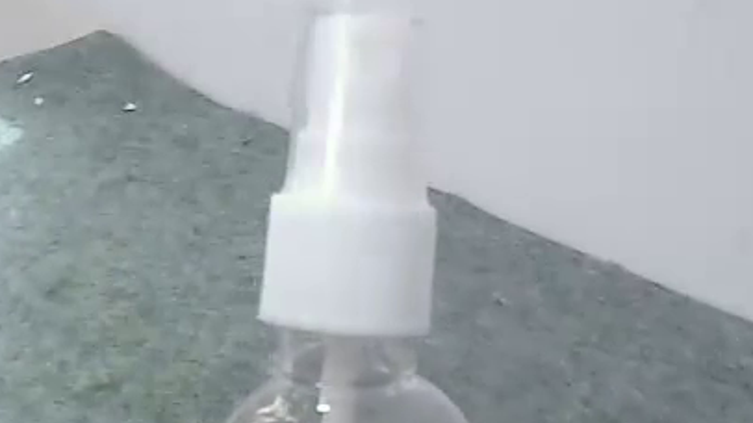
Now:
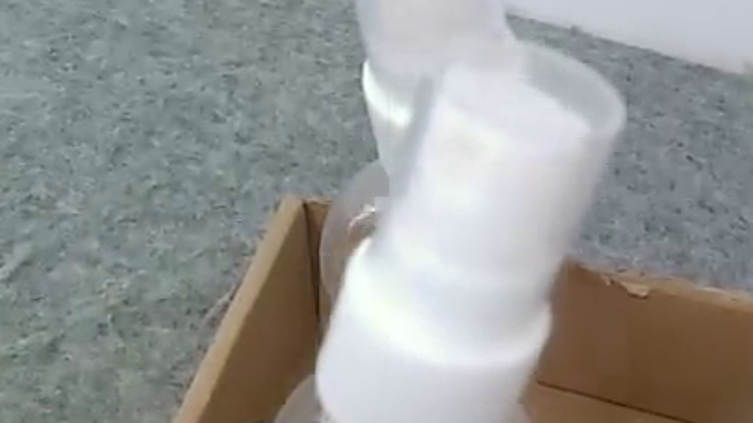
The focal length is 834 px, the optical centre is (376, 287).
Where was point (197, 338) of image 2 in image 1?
out of view
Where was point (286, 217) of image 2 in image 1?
out of view
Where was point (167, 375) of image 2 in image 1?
out of view
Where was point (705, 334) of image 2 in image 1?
out of view
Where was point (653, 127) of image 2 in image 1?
out of view
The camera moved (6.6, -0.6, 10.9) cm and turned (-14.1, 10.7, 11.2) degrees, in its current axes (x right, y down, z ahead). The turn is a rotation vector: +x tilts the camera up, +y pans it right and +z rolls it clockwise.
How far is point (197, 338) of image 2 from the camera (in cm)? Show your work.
Same point in image 1: out of view, so can't triangulate
Estimated depth ~ 23.0 cm
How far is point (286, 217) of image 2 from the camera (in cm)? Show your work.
Same point in image 1: out of view, so can't triangulate
Estimated depth ~ 19.8 cm
